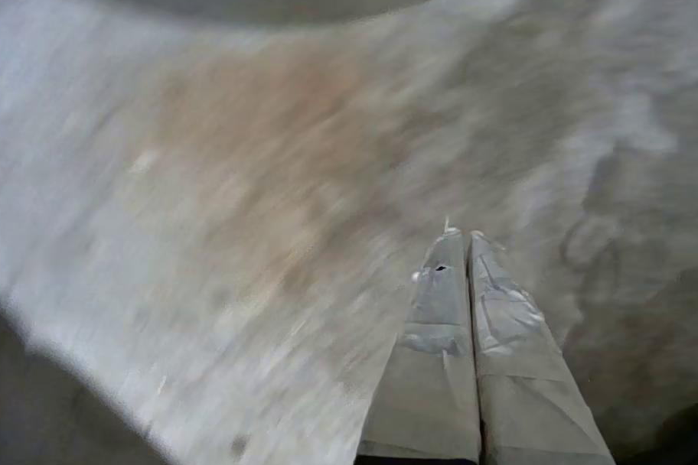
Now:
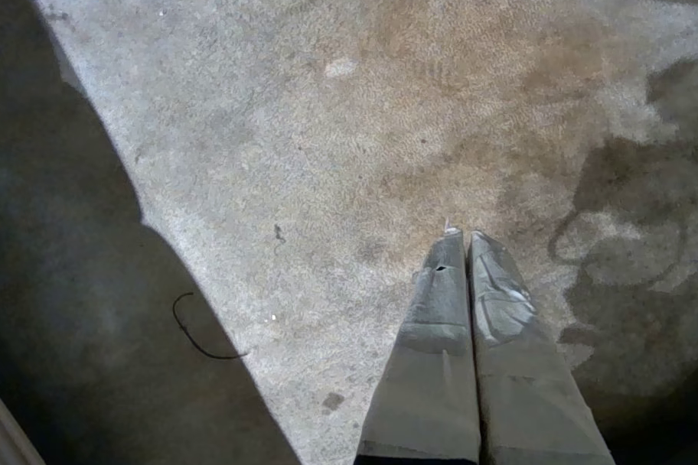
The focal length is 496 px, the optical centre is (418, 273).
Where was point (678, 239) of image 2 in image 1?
[605, 190]
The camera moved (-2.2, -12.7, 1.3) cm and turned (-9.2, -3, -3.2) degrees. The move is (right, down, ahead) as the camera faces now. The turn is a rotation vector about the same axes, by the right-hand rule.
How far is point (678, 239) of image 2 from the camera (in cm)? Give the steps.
Same point in image 1: (605, 190)
Lens distortion: small
With the camera's turn undone = (605, 190) rotated by (9.2, 3, 3.2) degrees = (651, 114)
Shift in y = 114 - 239 = -125 px
Pixels from centre = 114 - 273 = -159 px
Depth = (focal length * move down - pixels from centre * move ahead) / shift = (496 * (-12.7) - (-159) * 1.3) / (-125) = (-6299.2 - (-206.7)) / (-125) = -6092.5 / (-125) = 48.7 cm
